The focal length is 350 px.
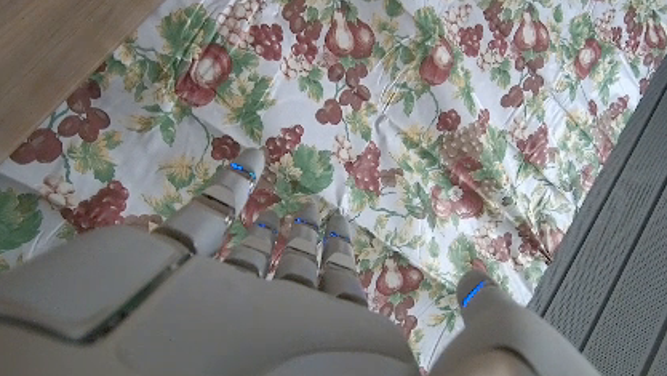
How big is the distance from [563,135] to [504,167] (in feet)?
0.604

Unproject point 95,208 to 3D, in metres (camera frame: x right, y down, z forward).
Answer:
(-0.331, 0.027, 0.510)

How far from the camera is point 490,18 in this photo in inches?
27.82

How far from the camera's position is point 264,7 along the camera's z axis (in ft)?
1.877

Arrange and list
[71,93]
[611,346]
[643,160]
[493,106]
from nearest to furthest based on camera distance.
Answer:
1. [71,93]
2. [493,106]
3. [611,346]
4. [643,160]

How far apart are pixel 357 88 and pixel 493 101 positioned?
0.301m

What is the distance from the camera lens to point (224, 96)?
0.545 meters

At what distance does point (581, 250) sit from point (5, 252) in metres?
1.809

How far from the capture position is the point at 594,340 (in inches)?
48.98

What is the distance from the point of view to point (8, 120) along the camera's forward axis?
41.7 cm

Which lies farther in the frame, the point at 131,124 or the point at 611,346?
the point at 611,346

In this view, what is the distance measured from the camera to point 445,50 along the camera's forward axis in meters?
0.651

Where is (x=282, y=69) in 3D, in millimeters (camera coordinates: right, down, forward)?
(-81, -177, 581)

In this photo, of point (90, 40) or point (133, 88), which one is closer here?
point (90, 40)

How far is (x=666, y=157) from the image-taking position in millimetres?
1436

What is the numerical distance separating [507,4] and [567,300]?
1.205 metres

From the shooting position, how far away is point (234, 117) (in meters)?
0.549

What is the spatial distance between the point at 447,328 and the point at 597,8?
0.747 meters

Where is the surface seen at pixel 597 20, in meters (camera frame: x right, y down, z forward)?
(0.606, -0.356, 0.791)

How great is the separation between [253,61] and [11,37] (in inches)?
11.32

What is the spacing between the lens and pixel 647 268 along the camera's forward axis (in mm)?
1247

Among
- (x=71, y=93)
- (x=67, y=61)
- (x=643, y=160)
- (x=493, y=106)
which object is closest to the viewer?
(x=67, y=61)
